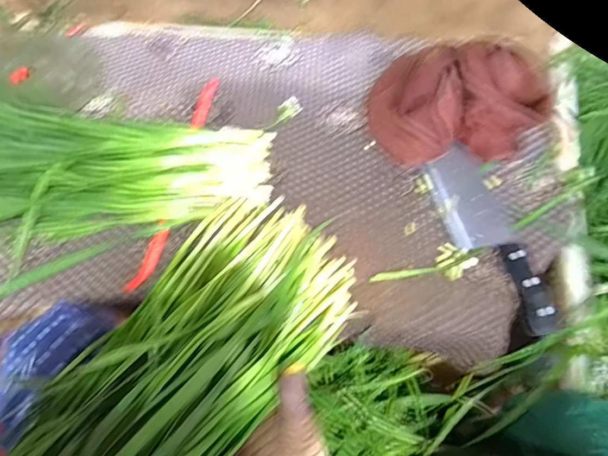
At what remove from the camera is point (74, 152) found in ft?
1.50

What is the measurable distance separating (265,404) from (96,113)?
455mm

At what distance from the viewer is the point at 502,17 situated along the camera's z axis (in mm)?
1186

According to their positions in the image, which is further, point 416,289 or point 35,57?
point 35,57

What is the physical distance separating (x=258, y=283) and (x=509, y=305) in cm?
26.1

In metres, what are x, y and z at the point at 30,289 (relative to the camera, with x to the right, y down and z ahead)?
(-0.290, 0.065, 0.416)

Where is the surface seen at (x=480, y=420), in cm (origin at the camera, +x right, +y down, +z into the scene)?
(20.4, 22.4, 45.4)

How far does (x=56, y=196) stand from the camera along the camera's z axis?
17.60 inches

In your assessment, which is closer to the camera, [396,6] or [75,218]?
[75,218]

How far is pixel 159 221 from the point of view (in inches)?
17.51

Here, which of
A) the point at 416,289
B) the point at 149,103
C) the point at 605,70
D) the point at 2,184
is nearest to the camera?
the point at 416,289

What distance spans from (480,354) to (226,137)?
0.39m

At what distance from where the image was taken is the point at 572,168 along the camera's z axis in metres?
0.50

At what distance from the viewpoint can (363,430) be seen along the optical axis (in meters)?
0.45

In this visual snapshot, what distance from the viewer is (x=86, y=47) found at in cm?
60.3

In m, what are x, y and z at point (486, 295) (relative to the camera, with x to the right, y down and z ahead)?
(0.190, 0.070, 0.408)

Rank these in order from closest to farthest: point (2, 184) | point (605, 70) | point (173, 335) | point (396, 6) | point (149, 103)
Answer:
point (173, 335) → point (2, 184) → point (149, 103) → point (605, 70) → point (396, 6)

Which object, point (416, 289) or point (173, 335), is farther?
point (416, 289)

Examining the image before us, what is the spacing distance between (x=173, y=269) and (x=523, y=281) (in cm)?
35.3

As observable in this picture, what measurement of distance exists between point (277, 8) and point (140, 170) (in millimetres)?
985

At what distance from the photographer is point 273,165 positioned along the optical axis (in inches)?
19.19

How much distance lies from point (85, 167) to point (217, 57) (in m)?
0.26

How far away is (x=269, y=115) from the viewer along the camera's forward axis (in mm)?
531
